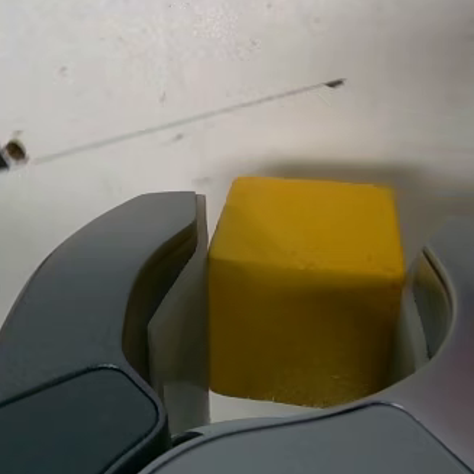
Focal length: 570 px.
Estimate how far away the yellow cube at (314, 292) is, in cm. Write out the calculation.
True span ≈ 3.5 cm
Edges: (209, 287), (400, 297)
Apparent span = √((400 − 209)² + (297 − 287)²) = 191 px
Distance from the camera = focal length × true span / apparent span = 570 × 3.5 / 191 = 10.4 cm
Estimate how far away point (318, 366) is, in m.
0.110
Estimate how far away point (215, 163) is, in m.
0.170
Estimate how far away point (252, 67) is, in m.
0.152
